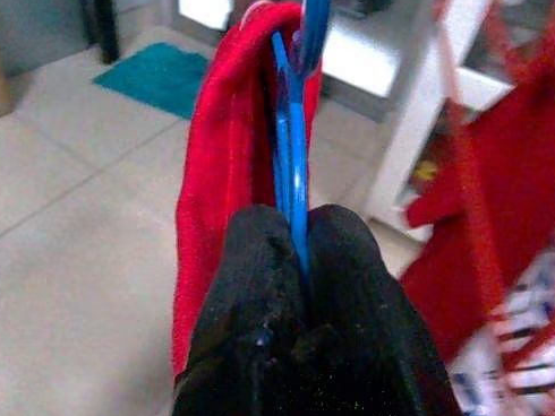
Is the spot at <203, 322> at less than 4 centimetres from the camera? Answer: Nope
depth of the spot at <394, 185>
No need to be exact. Tell me briefly. Answer: It's about 102 centimetres away.
How far back from the lens is the spot at <232, 210>? No need to be exact. Tell me briefly. Answer: 13 centimetres or so.
The spot at <386, 322> and the spot at <374, 198>: which of them is farther from the lens? Tell me briefly. Answer: It's the spot at <374, 198>.
What's the distance between the spot at <373, 198> and the spot at <232, 210>? No need to be exact. Tell me briefly. Answer: 97 centimetres
From the camera, how far is the spot at <373, 198>? No need to be exact. Tell me briefly. Answer: About 107 centimetres from the camera.
Please report the distance between the lens and the spot at <403, 195>. No need to be exact. Tell me briefly. Answer: 105 centimetres.
